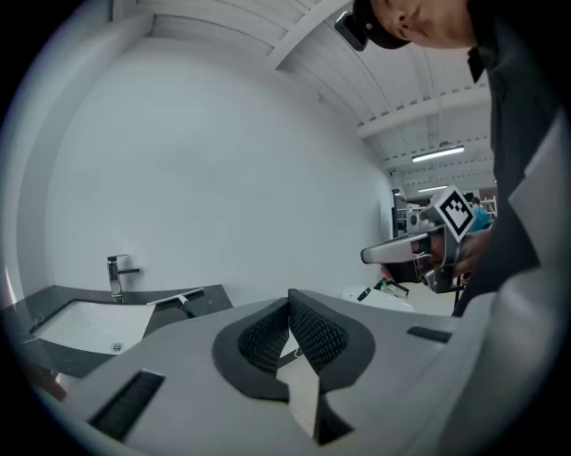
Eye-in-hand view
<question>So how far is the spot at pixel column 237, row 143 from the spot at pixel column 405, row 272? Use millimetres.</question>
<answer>approx 911 millimetres</answer>
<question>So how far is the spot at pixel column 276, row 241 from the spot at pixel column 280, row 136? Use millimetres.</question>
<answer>approx 759 millimetres</answer>
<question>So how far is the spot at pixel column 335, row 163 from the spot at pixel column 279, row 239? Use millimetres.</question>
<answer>approx 1006 millimetres</answer>
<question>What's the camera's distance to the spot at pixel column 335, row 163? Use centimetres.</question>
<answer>Around 126.4 centimetres.</answer>
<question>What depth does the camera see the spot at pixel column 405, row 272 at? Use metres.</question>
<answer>It's about 0.176 metres away.</answer>
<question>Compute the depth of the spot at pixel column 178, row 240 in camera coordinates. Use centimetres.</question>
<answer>The depth is 51.7 centimetres.</answer>
